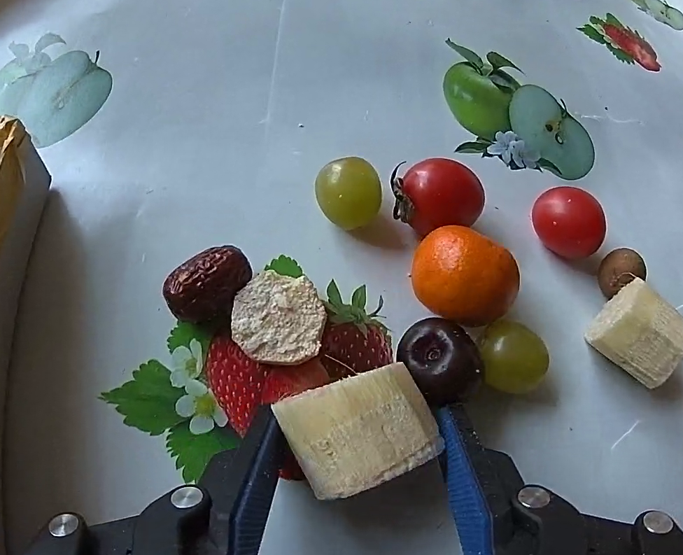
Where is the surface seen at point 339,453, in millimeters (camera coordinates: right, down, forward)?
(-1, 42, 98)

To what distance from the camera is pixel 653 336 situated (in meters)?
0.122

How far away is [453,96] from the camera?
0.196m

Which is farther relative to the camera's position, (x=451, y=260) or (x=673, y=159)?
(x=673, y=159)

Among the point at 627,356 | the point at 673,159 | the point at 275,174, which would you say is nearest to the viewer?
the point at 627,356

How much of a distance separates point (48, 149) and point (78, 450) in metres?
0.134

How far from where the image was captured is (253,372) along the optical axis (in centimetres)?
13.3

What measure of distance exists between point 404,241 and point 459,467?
92 millimetres

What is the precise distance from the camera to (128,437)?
0.117 metres

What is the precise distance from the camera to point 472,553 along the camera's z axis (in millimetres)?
70

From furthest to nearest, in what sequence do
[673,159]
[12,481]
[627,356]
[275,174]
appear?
[673,159] > [275,174] > [627,356] > [12,481]

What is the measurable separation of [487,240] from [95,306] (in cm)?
13.5

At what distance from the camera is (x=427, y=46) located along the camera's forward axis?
0.204 meters

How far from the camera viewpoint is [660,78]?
0.254 meters

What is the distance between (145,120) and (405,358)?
0.490 feet

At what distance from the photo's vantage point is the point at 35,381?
0.120 meters

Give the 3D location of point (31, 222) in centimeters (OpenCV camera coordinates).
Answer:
(-12.1, -2.3, 13.6)

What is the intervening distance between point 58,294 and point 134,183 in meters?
0.054

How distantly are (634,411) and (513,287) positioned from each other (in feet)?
0.260

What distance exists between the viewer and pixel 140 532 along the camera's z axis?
63 millimetres

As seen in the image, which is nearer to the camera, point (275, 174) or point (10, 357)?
point (10, 357)

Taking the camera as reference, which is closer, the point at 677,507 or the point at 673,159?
the point at 677,507

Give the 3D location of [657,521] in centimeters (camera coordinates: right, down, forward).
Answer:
(6.3, 4.8, 5.8)
